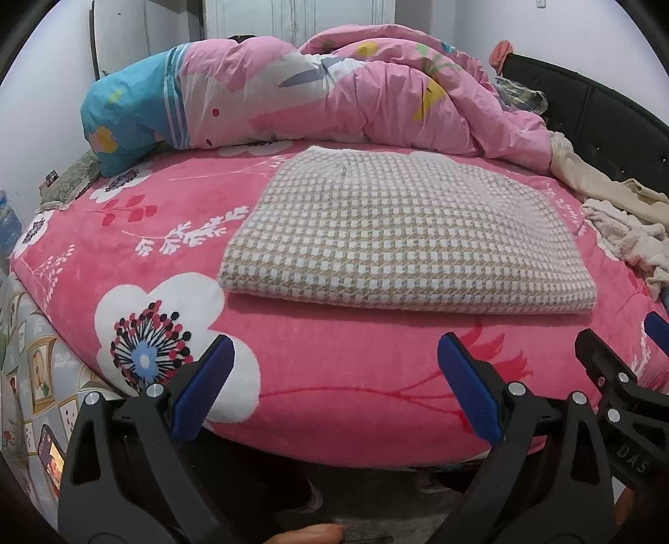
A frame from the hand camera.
Euclidean distance the point at (503, 414) to the pink bed cover located at (335, 402) (centimeters) = 15.9
the point at (253, 137) camera depth (centimeters) = 52.3
the pink bed cover located at (335, 402) distance from viewpoint (centimeters) = 19.2
3D dist the point at (142, 357) to the point at (253, 137) (centimeters) = 51.1
viewer distance to the point at (463, 378) (centimeters) = 8.4
the point at (438, 257) range from camera (centimeters) = 22.6
sensor-to-point at (362, 358) distance (centimeters) = 21.3
camera range to the point at (291, 301) (centimeters) = 24.7
